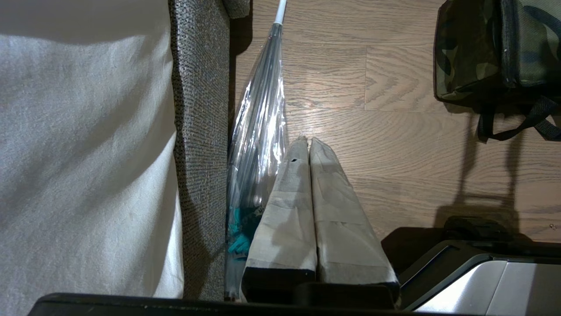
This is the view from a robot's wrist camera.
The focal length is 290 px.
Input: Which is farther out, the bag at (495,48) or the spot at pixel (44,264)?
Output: Probably the bag at (495,48).
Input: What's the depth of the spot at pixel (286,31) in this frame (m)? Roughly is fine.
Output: Its depth is about 0.58 metres.
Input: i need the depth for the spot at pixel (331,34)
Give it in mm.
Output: 576 millimetres.
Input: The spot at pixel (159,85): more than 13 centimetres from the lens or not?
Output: Yes.
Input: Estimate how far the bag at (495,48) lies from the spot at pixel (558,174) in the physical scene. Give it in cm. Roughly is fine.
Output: approx 35 centimetres
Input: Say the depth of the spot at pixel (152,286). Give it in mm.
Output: 202 millimetres.
